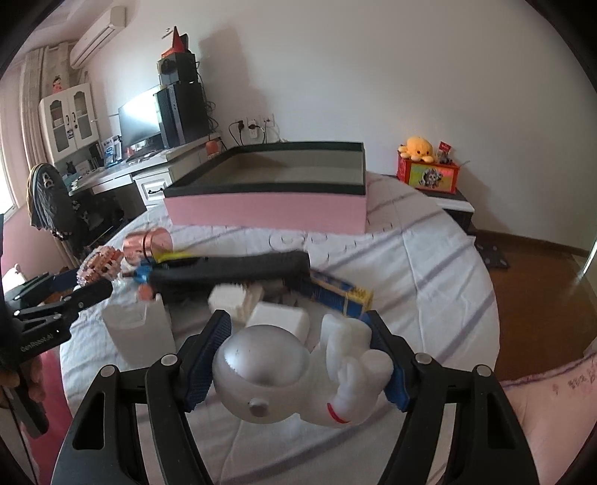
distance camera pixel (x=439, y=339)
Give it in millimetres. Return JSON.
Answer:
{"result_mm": 134}
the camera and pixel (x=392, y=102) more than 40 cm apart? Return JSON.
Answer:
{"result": true}
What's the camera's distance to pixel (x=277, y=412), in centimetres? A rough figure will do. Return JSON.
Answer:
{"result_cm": 7}
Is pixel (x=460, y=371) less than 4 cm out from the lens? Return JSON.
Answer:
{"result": false}
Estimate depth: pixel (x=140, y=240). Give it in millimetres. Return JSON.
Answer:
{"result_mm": 225}
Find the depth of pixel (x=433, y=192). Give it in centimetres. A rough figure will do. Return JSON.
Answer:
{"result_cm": 102}
